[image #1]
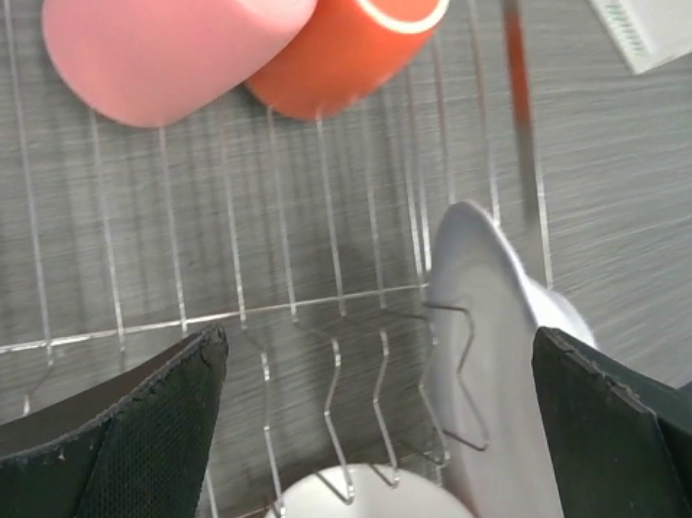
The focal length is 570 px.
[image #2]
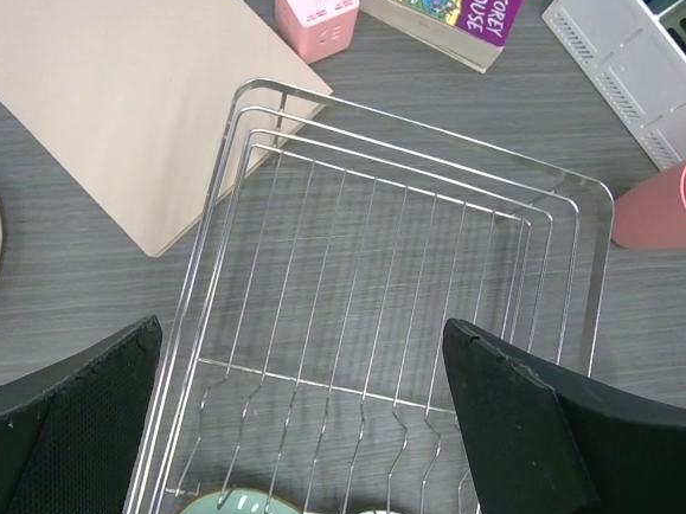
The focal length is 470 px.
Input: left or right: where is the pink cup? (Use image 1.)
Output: left
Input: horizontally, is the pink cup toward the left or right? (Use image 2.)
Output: right
